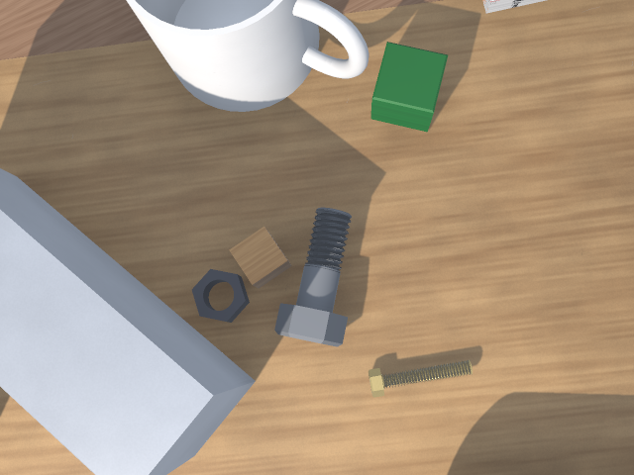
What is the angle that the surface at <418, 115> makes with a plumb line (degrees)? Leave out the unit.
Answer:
0
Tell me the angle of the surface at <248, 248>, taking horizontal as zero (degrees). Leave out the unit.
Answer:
0
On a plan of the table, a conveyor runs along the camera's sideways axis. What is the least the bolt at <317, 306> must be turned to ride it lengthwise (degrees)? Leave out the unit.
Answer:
78
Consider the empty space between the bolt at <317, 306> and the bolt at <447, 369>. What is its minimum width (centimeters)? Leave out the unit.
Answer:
2
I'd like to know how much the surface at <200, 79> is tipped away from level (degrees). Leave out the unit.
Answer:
90
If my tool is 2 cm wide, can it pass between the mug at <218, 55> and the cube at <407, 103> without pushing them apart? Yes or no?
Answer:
No.
